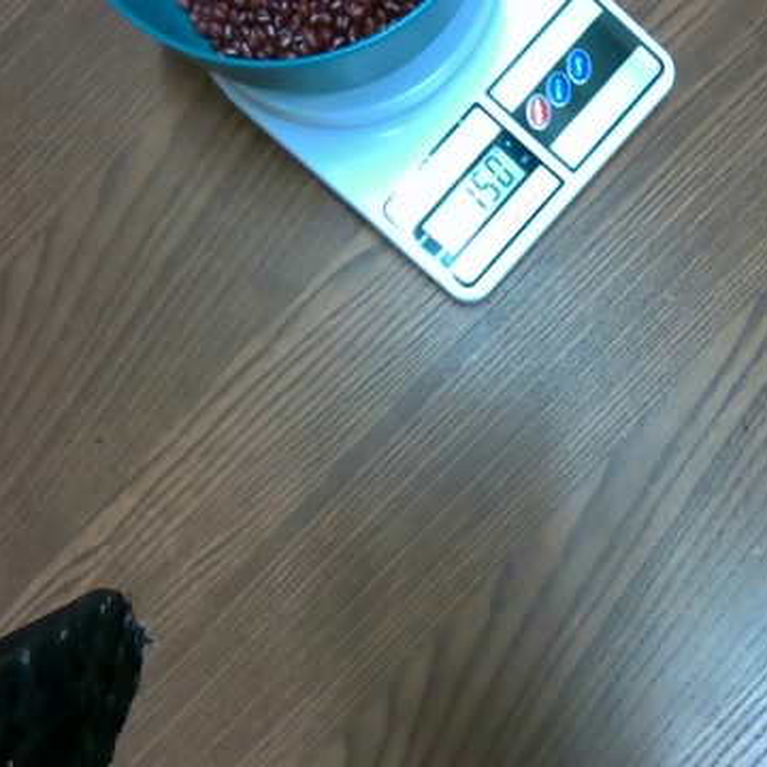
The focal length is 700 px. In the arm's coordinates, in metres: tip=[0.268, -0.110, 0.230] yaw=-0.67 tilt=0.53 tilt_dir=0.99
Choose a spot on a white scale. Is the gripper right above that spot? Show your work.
White scale: pixel (461, 148)
Going straight down, the gripper lands at: (497, 489)
Gap right in the picture ≈ -0.018 m
Gap up in the picture ≈ 0.158 m
Picture right, in the arm's axes = (cos(yaw), sin(yaw)) = (cos(-0.67), sin(-0.67)) = (0.784, -0.621)
Picture up, in the arm's axes = (-sin(yaw), cos(yaw)) = (0.621, 0.784)
Move = gap right · picture right + gap up · picture up = -0.018 · (0.784, -0.621) + 0.158 · (0.621, 0.784) = (0.084, 0.135) m
Target = tip + move = (0.268, -0.110) + (0.084, 0.135) = (0.352, 0.025) m
Distance to move = √(0.084² + 0.135²) = 0.159 m
Lined up (within 0.02 m)? 0.159 ≥ 0.02, so no
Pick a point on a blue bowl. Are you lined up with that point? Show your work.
Blue bowl: pixel (414, 35)
Going straight down, the gripper lands at: (497, 489)
Gap right in the picture ≈ -0.033 m
Gap up in the picture ≈ 0.183 m
Picture right, in the arm's axes = (cos(yaw), sin(yaw)) = (cos(-0.67), sin(-0.67)) = (0.784, -0.621)
Picture up, in the arm's axes = (-sin(yaw), cos(yaw)) = (0.621, 0.784)
Move = gap right · picture right + gap up · picture up = -0.033 · (0.784, -0.621) + 0.183 · (0.621, 0.784) = (0.088, 0.164) m
Target = tip + move = (0.268, -0.110) + (0.088, 0.164) = (0.356, 0.054) m
Distance to move = √(0.088² + 0.164²) = 0.186 m
Lined up (within 0.02 m)? 0.186 ≥ 0.02, so no
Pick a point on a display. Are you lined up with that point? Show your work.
Display: pixel (488, 182)
Going straight down, the gripper lands at: (497, 489)
Gap right in the picture ≈ -0.005 m
Gap up in the picture ≈ 0.143 m
Picture right, in the arm's axes = (cos(yaw), sin(yaw)) = (cos(-0.67), sin(-0.67)) = (0.784, -0.621)
Picture up, in the arm's axes = (-sin(yaw), cos(yaw)) = (0.621, 0.784)
Move = gap right · picture right + gap up · picture up = -0.005 · (0.784, -0.621) + 0.143 · (0.621, 0.784) = (0.085, 0.115) m
Target = tip + move = (0.268, -0.110) + (0.085, 0.115) = (0.353, 0.005) m
Distance to move = √(0.085² + 0.115²) = 0.143 m
Lined up (within 0.02 m)? 0.143 ≥ 0.02, so no
